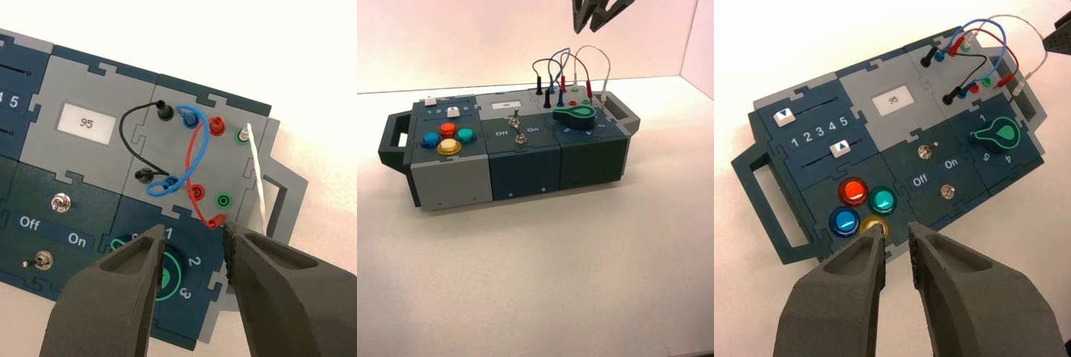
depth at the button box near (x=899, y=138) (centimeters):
38.4
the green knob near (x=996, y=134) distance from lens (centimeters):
40.4
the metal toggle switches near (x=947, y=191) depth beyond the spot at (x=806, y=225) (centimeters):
5.4
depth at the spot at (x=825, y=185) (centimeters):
34.3
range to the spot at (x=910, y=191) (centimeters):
37.2
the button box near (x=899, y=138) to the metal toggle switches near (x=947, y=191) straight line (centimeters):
8.5
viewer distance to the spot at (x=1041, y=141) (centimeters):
55.4
